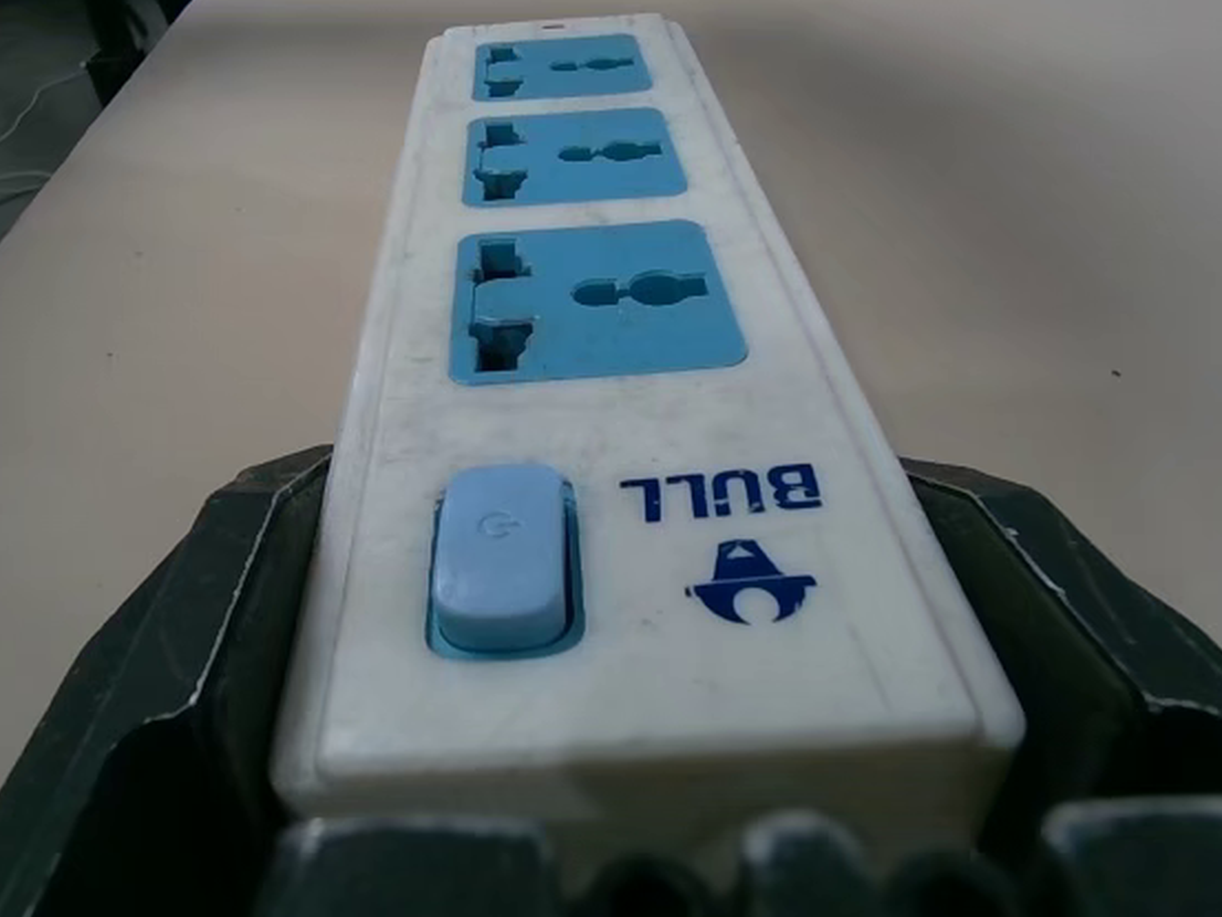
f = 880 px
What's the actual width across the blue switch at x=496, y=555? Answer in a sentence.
Edge to edge, the blue switch at x=496, y=555 spans 1.2 centimeters.
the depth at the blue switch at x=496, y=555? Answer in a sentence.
The blue switch at x=496, y=555 sits 6.8 centimeters from the camera.
